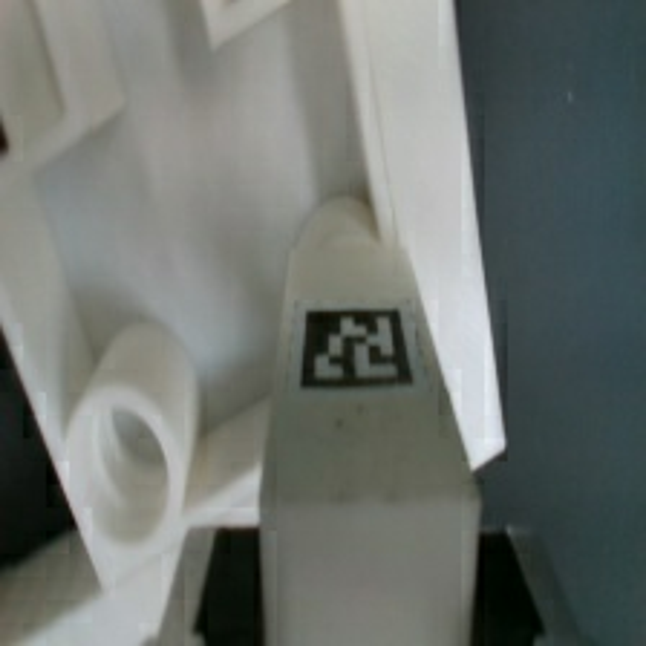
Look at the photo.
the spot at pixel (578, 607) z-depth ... 7.4 in
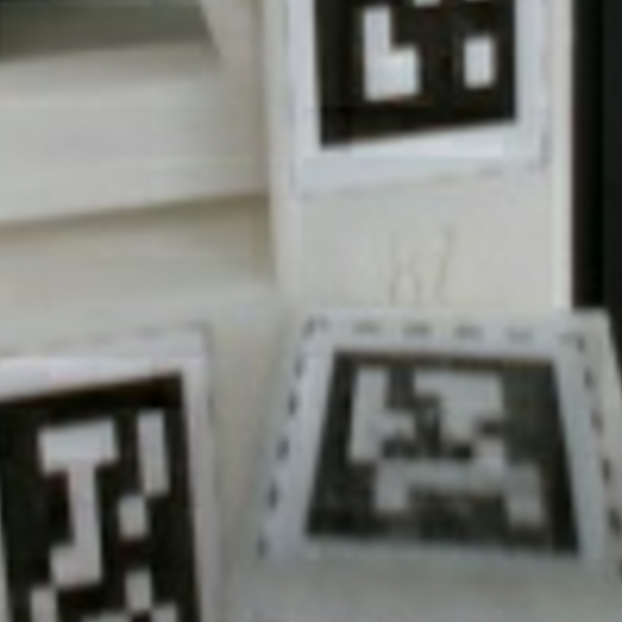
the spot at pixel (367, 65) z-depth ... 3.7 in
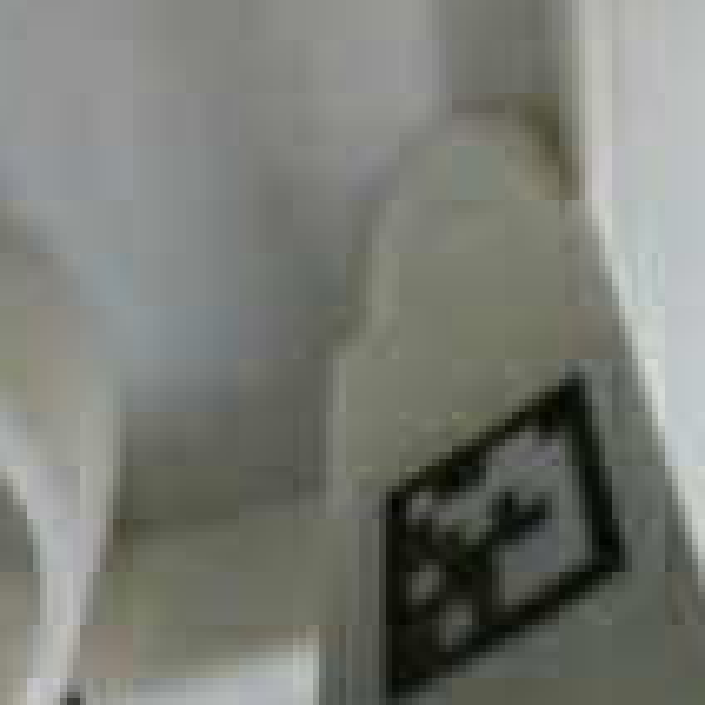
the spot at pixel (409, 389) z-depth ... 4.3 in
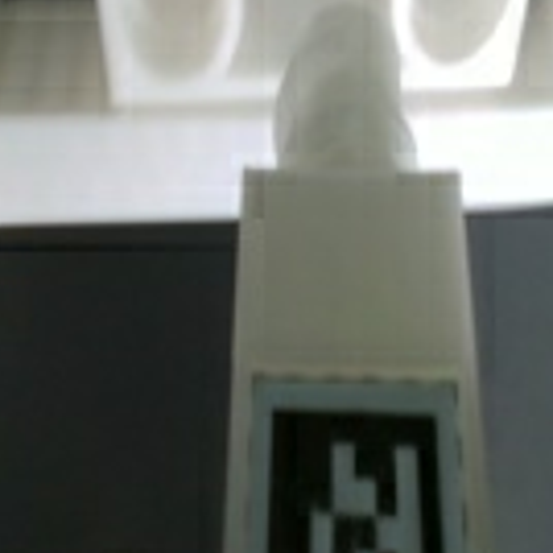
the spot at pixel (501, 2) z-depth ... 6.1 in
